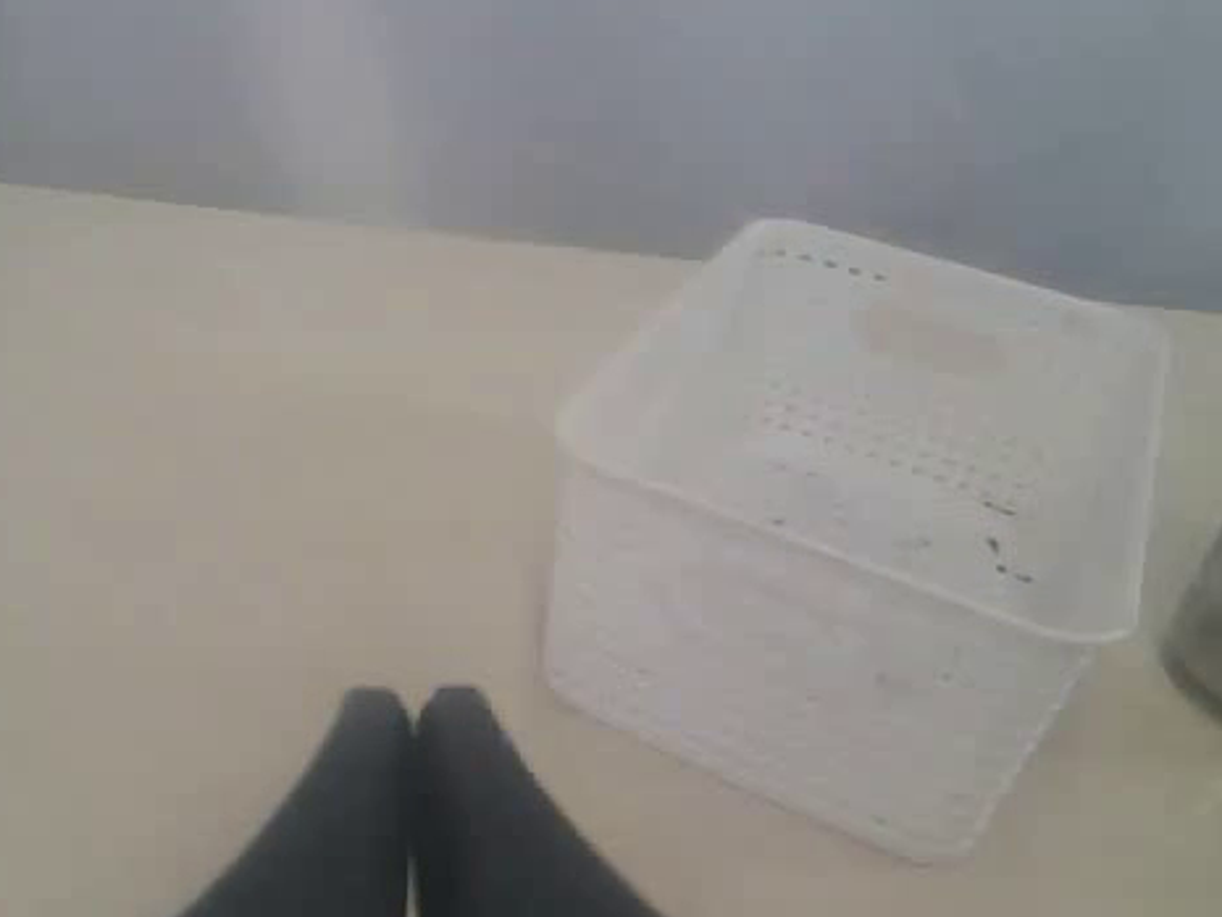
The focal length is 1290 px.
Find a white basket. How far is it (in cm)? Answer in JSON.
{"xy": [858, 524], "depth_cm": 47.6}
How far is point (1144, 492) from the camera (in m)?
0.349
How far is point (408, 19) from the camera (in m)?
0.730
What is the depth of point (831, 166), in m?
0.741
